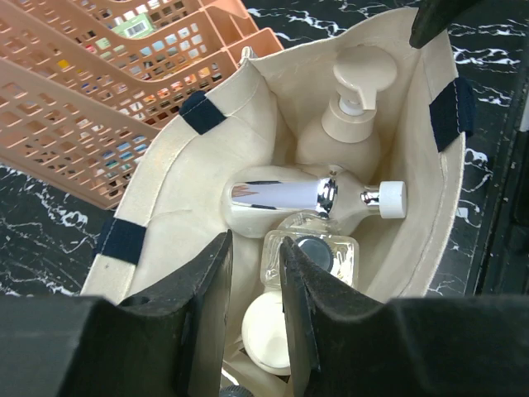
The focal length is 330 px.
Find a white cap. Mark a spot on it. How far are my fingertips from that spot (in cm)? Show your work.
Where the fingertips would meet: at (254, 242), depth: about 14.9 cm
White cap: at (263, 322), depth: about 25.0 cm
Ahead = object depth - fingertip depth = 25.0 - 14.9 = 10.1 cm
Right of the fingertips: about 0.6 cm
Down from the fingertips: about 7.5 cm
Total distance = sqrt(ahead^2 + right^2 + down^2) = sqrt(10.1^2 + 0.6^2 + 7.5^2) = 12.6 cm
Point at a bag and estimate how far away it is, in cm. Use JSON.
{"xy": [234, 128], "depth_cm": 31.0}
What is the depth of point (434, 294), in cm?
37.7
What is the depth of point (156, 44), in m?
0.459
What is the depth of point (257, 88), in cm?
28.8
